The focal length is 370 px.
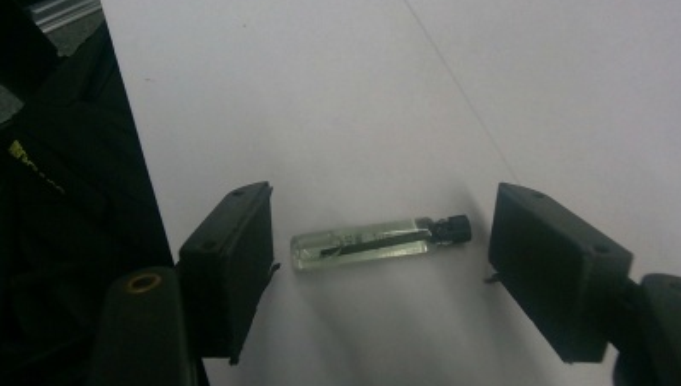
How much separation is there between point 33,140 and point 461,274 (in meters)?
0.265

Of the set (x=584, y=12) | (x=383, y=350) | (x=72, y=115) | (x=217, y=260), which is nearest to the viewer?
(x=217, y=260)

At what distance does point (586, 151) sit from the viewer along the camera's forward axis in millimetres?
115

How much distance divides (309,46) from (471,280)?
97mm

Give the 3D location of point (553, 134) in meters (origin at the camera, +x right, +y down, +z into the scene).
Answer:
(0.069, -0.019, 0.117)

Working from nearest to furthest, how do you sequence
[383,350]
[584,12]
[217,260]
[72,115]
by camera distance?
[217,260], [383,350], [584,12], [72,115]

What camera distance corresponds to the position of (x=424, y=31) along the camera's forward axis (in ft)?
0.434

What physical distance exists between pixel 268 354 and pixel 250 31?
11.3cm

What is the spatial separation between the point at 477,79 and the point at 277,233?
0.277 ft

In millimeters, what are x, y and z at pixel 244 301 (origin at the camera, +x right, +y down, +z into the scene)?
(-19, 22, 75)

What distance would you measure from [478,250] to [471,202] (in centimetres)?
1.5

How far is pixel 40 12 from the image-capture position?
1.079 metres

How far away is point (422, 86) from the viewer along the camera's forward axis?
0.127 metres

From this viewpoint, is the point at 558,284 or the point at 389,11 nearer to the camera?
the point at 558,284

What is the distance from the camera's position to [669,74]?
0.388 ft

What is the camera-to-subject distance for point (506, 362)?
0.333 feet

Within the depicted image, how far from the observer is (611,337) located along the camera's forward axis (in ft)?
0.210

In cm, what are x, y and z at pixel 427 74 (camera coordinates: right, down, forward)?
(3.0, -4.1, 12.8)

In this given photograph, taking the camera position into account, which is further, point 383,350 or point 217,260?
point 383,350

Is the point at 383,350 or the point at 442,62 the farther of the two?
the point at 442,62

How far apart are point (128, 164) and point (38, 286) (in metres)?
0.080

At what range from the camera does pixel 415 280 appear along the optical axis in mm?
110

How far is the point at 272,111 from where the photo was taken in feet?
0.426
